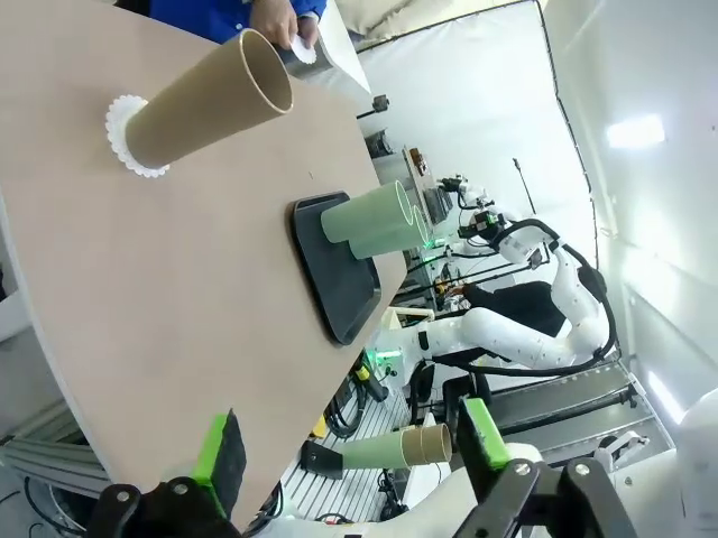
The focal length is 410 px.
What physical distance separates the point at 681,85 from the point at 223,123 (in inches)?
109.01

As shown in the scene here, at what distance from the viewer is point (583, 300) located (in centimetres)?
107.1

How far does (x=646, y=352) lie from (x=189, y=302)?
4.350 m

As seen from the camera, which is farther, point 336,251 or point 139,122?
point 336,251

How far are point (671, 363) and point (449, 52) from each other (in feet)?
10.796

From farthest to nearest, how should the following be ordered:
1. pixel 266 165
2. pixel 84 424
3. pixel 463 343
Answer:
1. pixel 463 343
2. pixel 266 165
3. pixel 84 424

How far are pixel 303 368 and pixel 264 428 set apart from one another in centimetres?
13.5

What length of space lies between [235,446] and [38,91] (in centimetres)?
34.2

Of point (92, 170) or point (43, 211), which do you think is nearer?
point (43, 211)

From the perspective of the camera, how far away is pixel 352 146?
1.126 meters

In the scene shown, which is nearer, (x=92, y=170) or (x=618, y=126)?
(x=92, y=170)

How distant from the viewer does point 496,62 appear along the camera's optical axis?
274.2 cm

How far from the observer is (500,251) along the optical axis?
1220mm

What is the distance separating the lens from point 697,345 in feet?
7.609

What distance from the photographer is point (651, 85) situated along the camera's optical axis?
6.832ft

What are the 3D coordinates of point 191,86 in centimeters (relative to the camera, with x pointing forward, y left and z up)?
(30.1, 14.1, 15.9)

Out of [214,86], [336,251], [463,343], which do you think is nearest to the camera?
[214,86]

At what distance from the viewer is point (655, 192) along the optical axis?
2.544 metres

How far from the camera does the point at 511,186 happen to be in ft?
10.064

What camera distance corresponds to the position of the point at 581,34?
9.017 feet

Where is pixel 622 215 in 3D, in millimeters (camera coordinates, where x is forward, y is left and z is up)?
(3310, -2554, 559)

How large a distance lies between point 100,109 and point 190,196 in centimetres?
14.5

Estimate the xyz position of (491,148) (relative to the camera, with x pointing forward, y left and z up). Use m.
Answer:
(2.994, -1.069, 0.991)
